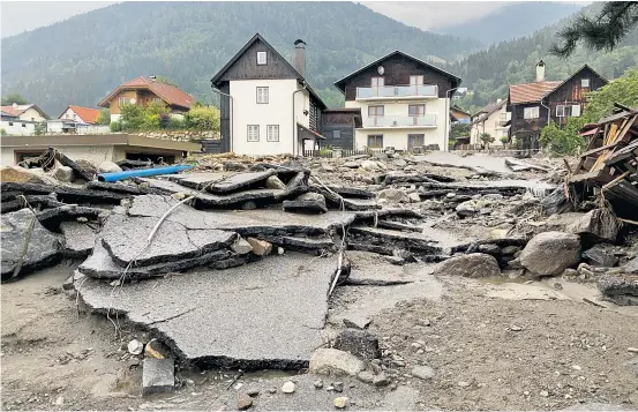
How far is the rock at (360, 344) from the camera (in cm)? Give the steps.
Endpoints: (335, 337), (381, 354)
Actual span ~ 34.6 cm
Span in the image = sqrt((381 - 335)**2 + (354 - 337)**2) = 49 px
Focal length ~ 460 px
Distance from the camera = focal length * actual span / span in the image = 460 * 34.6 / 49 = 324.8 cm
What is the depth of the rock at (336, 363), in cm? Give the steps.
Endpoints: (309, 360), (364, 364)
Actual span ~ 37.2 cm
Span in the image = sqrt((364 - 309)**2 + (364 - 360)**2) = 55 px
Distance from the camera = focal length * actual span / span in the image = 460 * 37.2 / 55 = 311.1 cm
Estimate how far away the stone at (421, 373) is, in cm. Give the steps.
Endpoints: (410, 371), (435, 374)
Actual span ~ 17.1 cm
Span in the image = sqrt((435 - 410)**2 + (374 - 371)**2) = 25 px
Distance from the camera = focal length * actual span / span in the image = 460 * 17.1 / 25 = 314.6 cm
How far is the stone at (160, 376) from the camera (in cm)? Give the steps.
Endpoints: (153, 357), (153, 393)
Actual span ~ 24.1 cm
Span in the image = 393 - 357 = 36 px
Distance from the camera = focal length * actual span / span in the image = 460 * 24.1 / 36 = 307.9 cm
